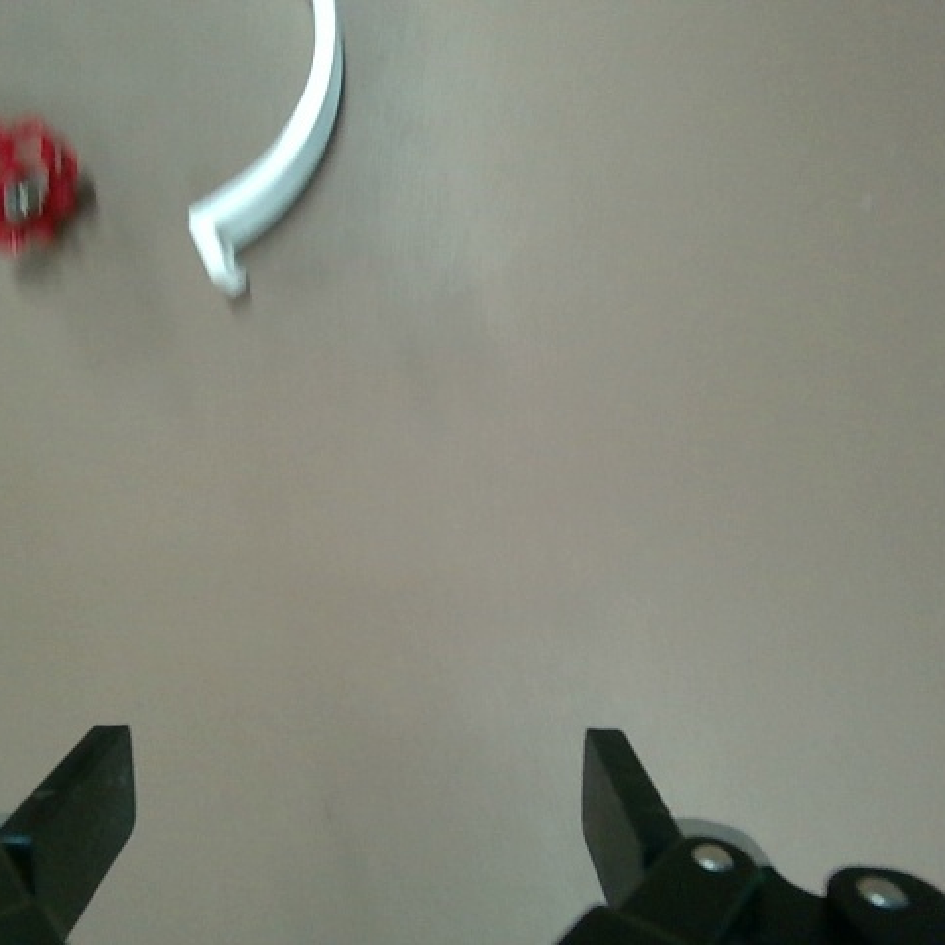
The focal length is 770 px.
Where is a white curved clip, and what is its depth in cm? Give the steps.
Position in the image: (231, 217)
Opposite edges: (207, 267), (339, 39)
Size in the image = √((339 − 207)² + (267 − 39)²) = 263 px
True size ≈ 10.2 cm
Depth = focal length × true size / size in the image = 770 × 10.2 / 263 = 29.9 cm
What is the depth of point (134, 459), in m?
0.32
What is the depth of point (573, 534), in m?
0.32
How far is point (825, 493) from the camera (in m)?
0.31
